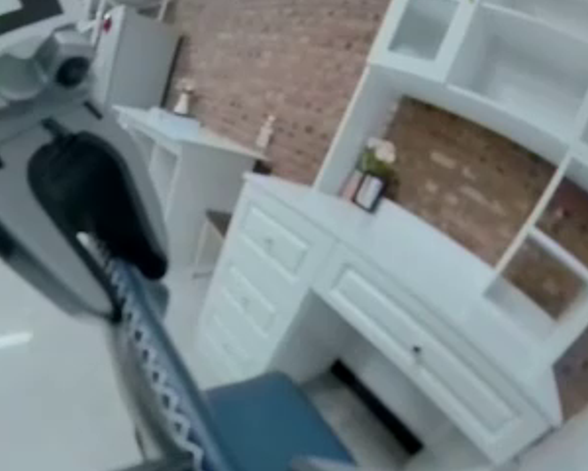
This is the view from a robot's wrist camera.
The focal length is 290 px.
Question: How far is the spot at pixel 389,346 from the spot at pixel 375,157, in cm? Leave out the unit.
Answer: 83.1

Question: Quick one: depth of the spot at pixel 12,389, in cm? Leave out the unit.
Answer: 58.1

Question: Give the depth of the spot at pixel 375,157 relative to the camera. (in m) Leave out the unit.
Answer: 1.237

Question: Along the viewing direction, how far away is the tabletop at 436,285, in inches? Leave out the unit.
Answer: 28.0

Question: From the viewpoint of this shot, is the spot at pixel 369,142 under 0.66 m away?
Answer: no

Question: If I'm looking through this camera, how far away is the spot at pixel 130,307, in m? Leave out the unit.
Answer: 0.125

